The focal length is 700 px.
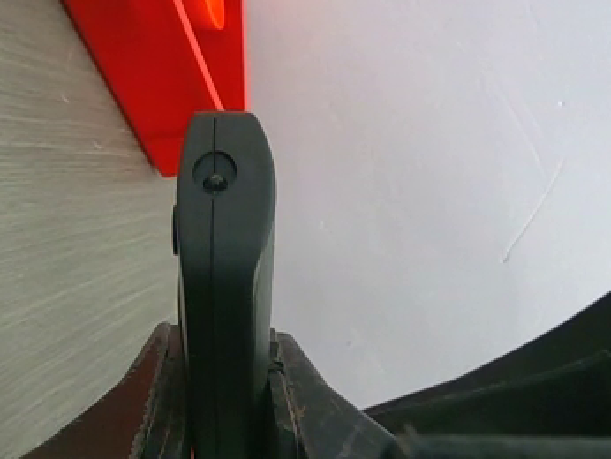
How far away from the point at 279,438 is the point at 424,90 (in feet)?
2.254

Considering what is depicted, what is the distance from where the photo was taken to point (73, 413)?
1.207ft

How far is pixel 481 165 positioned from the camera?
0.741 metres

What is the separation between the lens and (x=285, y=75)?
2.466 ft

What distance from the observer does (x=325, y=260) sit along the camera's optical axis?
30.08 inches

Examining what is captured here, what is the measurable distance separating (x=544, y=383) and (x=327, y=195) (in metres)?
0.544

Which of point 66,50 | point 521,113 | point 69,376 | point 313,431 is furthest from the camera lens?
point 521,113

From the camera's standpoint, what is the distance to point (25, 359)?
329mm

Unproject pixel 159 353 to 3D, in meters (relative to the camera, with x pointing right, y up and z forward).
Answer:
(-0.026, -0.022, 0.120)

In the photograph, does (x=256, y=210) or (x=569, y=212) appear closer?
(x=256, y=210)

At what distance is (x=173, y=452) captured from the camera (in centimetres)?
8.2

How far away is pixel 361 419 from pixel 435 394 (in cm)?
13.7

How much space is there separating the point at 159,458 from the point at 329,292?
692 millimetres

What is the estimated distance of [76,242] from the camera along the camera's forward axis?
1.348 feet

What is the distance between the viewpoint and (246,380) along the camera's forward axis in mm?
100

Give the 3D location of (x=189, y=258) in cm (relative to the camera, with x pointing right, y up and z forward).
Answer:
(-1.5, -0.4, 8.9)

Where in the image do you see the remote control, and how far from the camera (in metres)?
(226, 276), 0.089 metres

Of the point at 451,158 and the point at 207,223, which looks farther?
the point at 451,158
